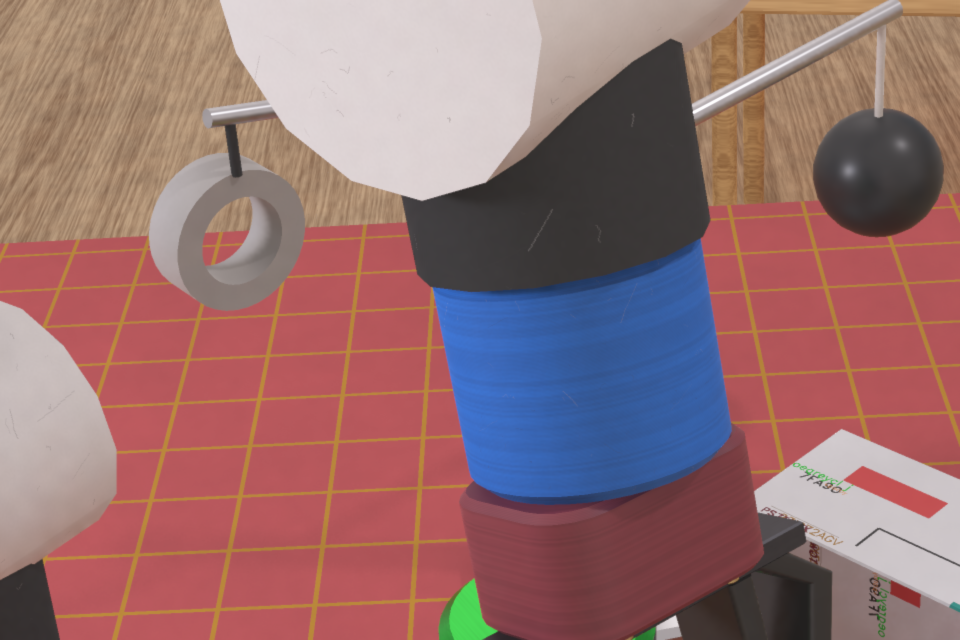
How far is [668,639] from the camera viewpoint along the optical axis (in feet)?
2.71

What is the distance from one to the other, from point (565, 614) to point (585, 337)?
6.1cm

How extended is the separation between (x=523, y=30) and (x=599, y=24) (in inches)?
0.82

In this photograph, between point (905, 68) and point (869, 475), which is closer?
point (869, 475)

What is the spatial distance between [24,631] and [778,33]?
2728 millimetres

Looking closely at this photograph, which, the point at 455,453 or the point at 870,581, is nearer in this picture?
the point at 870,581

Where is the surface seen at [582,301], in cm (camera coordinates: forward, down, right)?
(41.7, -0.4, 2.1)

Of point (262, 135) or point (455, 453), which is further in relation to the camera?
point (262, 135)

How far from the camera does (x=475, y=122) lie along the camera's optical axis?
0.39 metres

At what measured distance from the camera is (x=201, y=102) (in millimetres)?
3154

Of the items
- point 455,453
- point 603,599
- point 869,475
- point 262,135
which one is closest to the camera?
point 603,599

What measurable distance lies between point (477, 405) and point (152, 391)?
0.63m

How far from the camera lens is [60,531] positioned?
2.082 ft

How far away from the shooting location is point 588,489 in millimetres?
428

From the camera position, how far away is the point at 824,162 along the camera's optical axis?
0.88m

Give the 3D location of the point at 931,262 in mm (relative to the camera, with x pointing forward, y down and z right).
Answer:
(1102, -31, 245)

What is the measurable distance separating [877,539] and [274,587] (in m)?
0.27

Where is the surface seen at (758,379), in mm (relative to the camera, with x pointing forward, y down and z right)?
(1011, 30, 139)

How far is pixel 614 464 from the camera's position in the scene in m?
0.43

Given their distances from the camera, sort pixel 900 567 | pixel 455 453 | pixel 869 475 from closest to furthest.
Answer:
pixel 900 567 < pixel 869 475 < pixel 455 453

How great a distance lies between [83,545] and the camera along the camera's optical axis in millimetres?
927

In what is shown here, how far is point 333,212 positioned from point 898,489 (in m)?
2.05

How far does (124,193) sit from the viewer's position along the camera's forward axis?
2.89 meters
